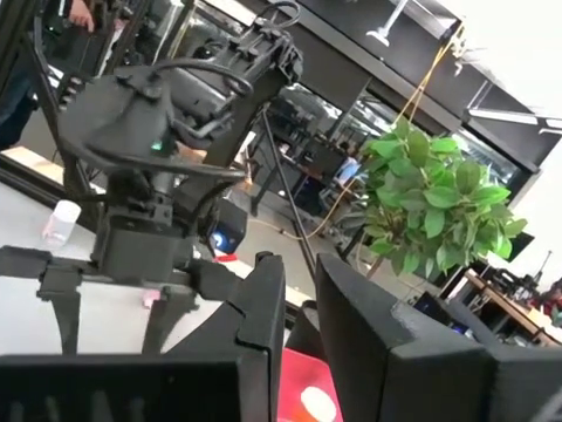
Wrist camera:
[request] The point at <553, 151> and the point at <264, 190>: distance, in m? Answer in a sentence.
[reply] That's roughly 3.39 meters.
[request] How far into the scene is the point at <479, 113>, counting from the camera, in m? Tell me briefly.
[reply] Close to 4.16 meters.
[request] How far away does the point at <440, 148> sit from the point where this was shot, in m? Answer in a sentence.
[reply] The camera is 0.47 meters from the point at <440, 148>.
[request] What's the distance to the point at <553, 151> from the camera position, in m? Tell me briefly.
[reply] Depth: 4.41 meters.
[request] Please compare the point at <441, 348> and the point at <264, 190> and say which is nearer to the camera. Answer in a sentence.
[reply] The closer one is the point at <441, 348>.
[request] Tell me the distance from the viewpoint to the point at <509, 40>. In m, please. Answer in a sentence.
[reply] The camera is 3.43 meters from the point at <509, 40>.
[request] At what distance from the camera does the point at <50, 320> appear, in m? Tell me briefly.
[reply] 0.42 meters or so.
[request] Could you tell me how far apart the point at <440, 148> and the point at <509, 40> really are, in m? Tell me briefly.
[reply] 3.80 meters
